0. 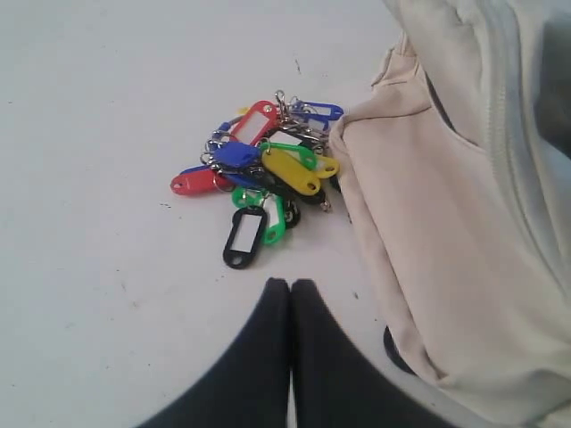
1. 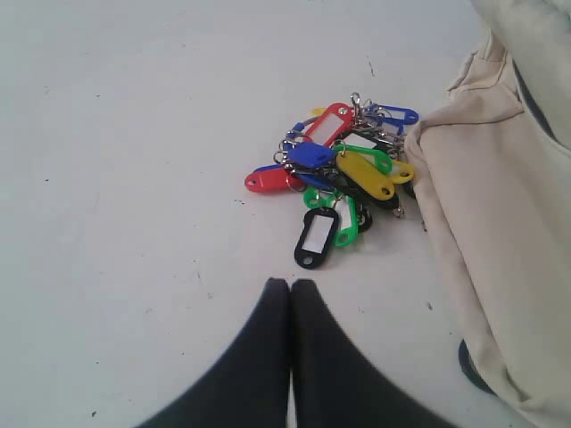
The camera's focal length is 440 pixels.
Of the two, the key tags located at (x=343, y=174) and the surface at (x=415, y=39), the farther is the surface at (x=415, y=39).
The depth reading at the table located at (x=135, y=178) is 12.9in.
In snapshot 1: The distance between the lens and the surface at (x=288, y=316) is 3.7in.
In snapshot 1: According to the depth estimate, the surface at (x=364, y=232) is 11.4in from the camera.
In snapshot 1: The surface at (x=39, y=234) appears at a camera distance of 11.3in.
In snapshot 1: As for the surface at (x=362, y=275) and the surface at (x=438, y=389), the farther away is the surface at (x=362, y=275).
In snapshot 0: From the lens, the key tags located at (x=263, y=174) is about 11.6in away.
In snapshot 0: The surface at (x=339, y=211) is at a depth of 12.0in.
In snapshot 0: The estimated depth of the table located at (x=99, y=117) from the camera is 14.8in.
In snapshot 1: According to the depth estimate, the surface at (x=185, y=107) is 15.7in from the camera.
